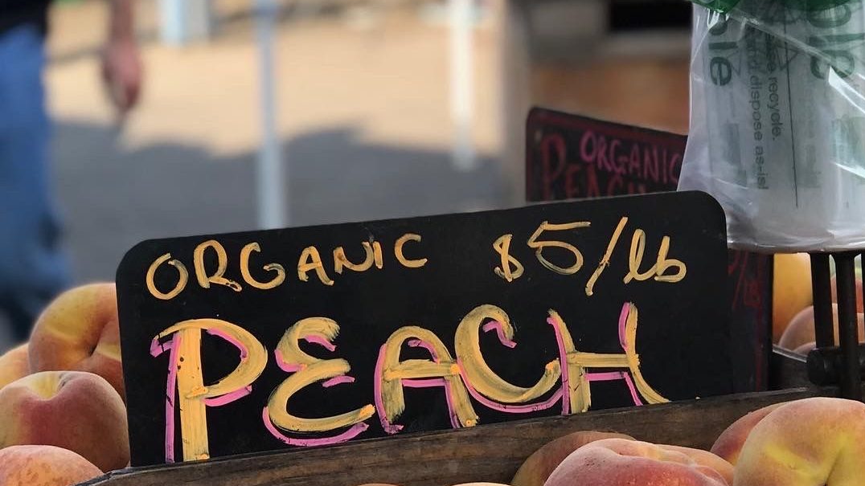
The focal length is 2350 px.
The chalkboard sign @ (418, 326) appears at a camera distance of 96.6 cm.
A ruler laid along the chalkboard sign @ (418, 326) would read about 24.7 cm.
